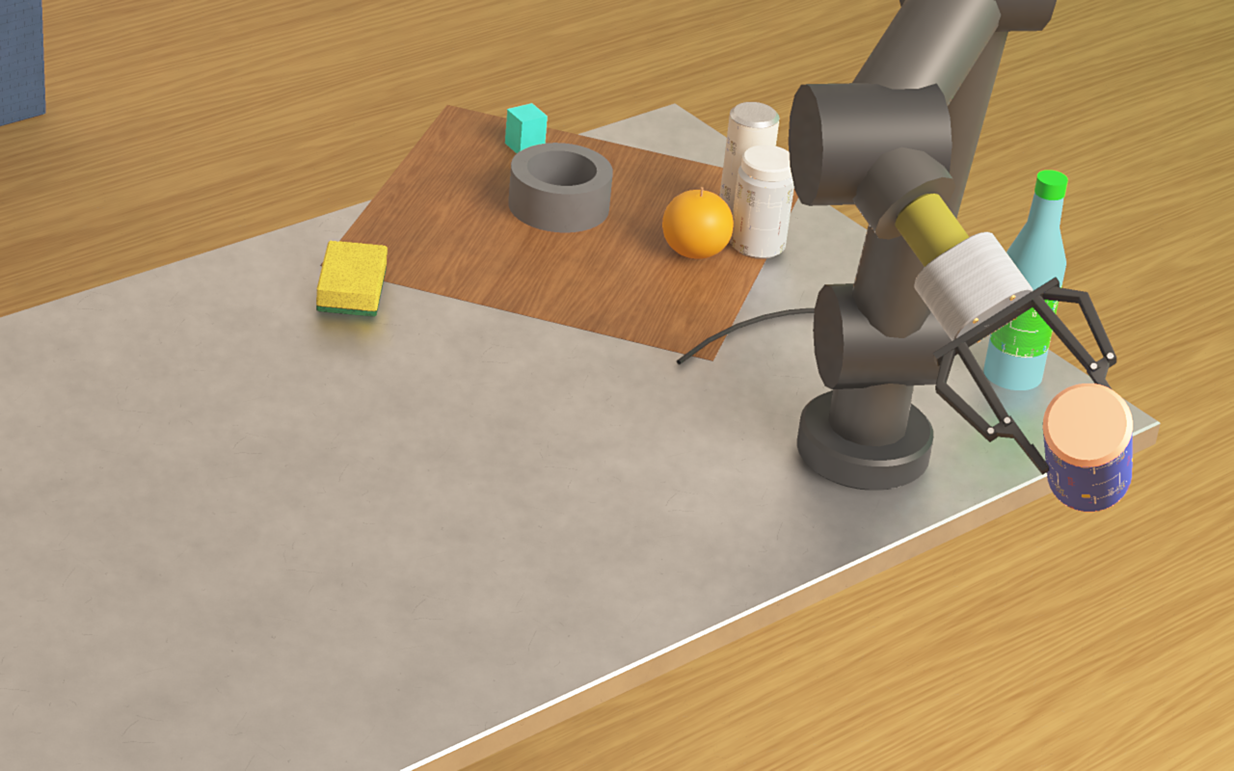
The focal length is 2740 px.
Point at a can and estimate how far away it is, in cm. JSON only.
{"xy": [1088, 447], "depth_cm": 203.2}
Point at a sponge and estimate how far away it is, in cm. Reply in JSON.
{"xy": [351, 279], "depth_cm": 277.5}
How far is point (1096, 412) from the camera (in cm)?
204.0
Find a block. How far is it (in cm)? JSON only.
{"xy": [524, 127], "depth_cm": 305.0}
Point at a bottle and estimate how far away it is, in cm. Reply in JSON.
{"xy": [1038, 264], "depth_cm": 268.4}
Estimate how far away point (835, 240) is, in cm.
297.7
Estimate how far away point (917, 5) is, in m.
2.23
